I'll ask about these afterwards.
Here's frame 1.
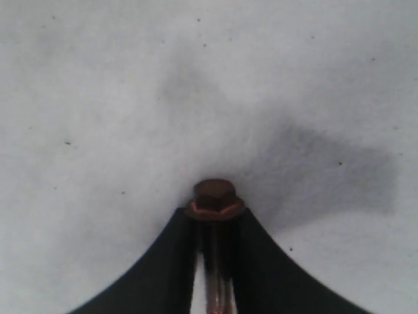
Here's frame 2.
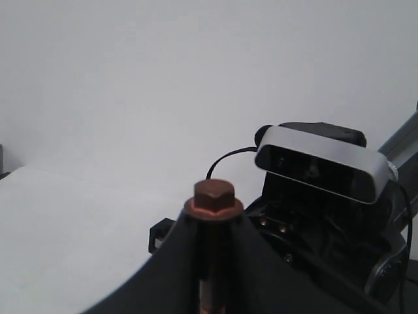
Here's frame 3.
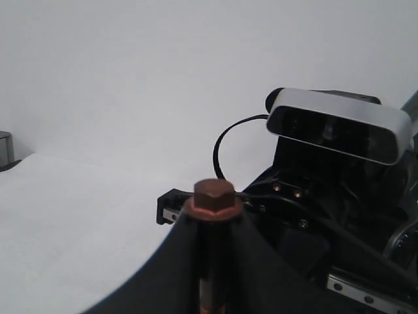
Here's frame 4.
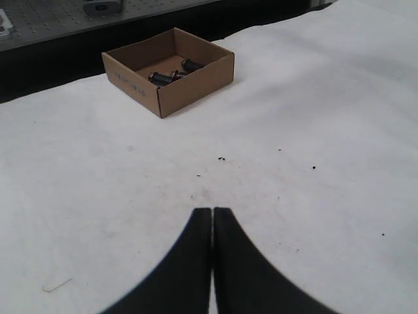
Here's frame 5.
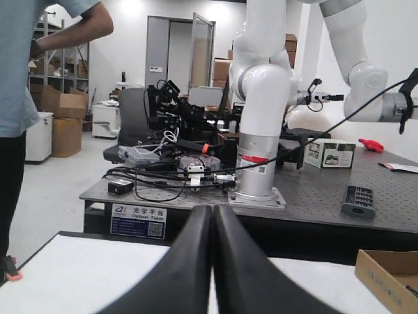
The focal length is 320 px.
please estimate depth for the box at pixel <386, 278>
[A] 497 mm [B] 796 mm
[A] 497 mm
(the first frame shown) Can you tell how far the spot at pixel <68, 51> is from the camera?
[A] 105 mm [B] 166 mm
[A] 105 mm
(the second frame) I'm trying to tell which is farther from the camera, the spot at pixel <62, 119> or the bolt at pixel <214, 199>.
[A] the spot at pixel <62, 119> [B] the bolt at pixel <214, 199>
[A] the spot at pixel <62, 119>
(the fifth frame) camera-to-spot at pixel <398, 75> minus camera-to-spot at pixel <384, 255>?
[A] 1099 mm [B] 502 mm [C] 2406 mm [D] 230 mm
[A] 1099 mm
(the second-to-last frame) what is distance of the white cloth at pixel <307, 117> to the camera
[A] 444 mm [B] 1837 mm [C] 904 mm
[A] 444 mm
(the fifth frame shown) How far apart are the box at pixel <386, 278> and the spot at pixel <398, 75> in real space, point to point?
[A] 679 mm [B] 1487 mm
[B] 1487 mm
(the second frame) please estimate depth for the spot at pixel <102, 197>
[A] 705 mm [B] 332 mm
[A] 705 mm
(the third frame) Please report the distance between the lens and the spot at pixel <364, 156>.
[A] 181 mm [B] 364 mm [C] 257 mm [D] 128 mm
[A] 181 mm
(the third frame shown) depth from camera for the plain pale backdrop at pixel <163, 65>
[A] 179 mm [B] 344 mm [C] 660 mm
[C] 660 mm
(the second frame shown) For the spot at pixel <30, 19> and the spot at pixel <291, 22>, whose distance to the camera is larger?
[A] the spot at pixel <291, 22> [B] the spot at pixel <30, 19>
[B] the spot at pixel <30, 19>
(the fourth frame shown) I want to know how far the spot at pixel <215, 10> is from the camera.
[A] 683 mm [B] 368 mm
[A] 683 mm
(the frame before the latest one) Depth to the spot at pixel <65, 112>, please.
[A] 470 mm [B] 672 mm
[A] 470 mm
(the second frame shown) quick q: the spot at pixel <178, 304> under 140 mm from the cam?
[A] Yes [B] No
[A] Yes
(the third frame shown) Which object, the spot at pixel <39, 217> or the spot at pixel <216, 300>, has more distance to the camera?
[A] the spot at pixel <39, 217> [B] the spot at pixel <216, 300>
[A] the spot at pixel <39, 217>
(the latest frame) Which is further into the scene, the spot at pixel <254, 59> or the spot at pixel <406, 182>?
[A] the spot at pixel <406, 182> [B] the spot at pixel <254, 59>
[A] the spot at pixel <406, 182>
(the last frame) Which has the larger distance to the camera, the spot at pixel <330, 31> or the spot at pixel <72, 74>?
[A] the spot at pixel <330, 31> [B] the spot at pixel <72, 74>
[B] the spot at pixel <72, 74>
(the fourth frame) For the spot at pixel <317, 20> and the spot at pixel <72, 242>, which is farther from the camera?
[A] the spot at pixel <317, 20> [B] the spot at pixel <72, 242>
[A] the spot at pixel <317, 20>
